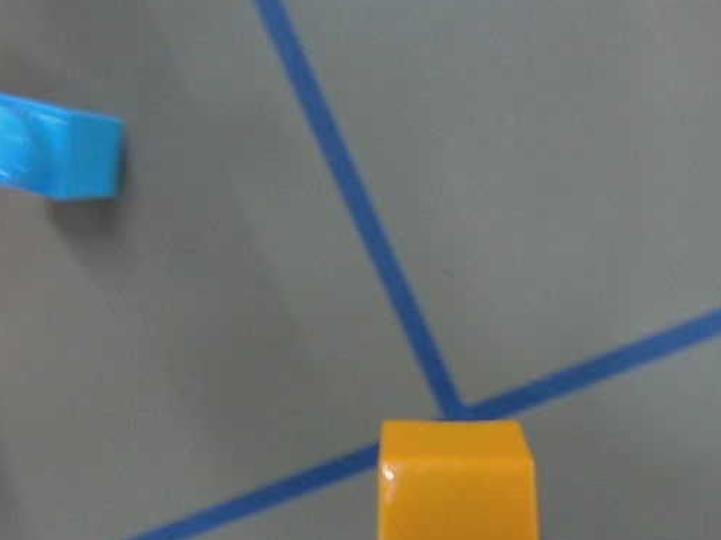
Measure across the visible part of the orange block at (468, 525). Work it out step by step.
Real size ≈ 2.8 cm
Edge pixels: (380, 525), (535, 525)
Size in pixels = 535 - 380 = 155 px
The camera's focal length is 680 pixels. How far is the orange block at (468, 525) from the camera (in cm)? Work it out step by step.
Depth = focal length * real size / size in pixels = 680 * 2.8 / 155 = 12.3 cm
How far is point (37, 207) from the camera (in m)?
0.279
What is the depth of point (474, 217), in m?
0.260
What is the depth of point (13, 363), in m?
0.290
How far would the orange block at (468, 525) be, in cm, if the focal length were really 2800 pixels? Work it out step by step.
Depth = focal length * real size / size in pixels = 2800 * 2.8 / 155 = 50.6 cm
